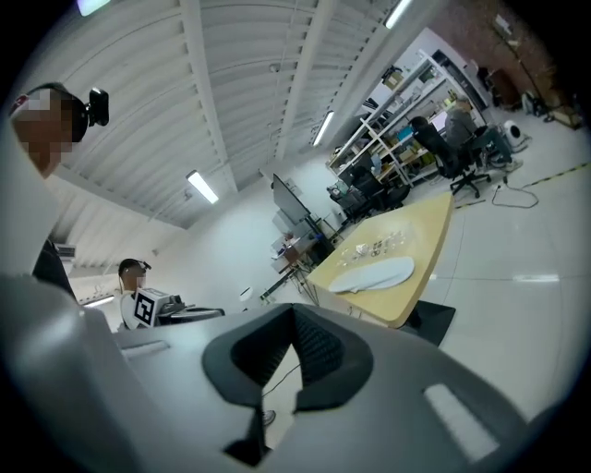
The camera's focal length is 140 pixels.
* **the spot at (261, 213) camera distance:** 3609 millimetres
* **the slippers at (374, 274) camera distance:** 376 millimetres
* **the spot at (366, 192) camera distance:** 2018 millimetres
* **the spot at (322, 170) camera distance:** 4132 millimetres
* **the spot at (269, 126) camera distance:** 2366 millimetres
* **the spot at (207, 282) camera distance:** 3013 millimetres
